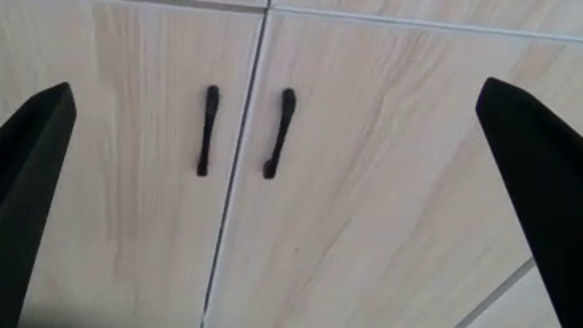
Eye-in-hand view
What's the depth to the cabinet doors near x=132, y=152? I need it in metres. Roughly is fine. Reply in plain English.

I'd say 0.54 m.

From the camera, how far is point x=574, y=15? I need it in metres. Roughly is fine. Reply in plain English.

0.45 m, roughly.

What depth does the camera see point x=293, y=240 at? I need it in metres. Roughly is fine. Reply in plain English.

Approximately 0.69 m.

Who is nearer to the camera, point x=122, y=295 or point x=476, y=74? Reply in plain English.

Should be point x=476, y=74.

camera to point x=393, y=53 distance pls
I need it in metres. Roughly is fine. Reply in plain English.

It's about 0.47 m away.

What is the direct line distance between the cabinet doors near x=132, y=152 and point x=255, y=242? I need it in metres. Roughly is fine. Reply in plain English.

Somewhere around 0.22 m.

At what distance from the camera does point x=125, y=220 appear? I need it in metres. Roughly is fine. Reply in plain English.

Somewhere near 0.64 m.

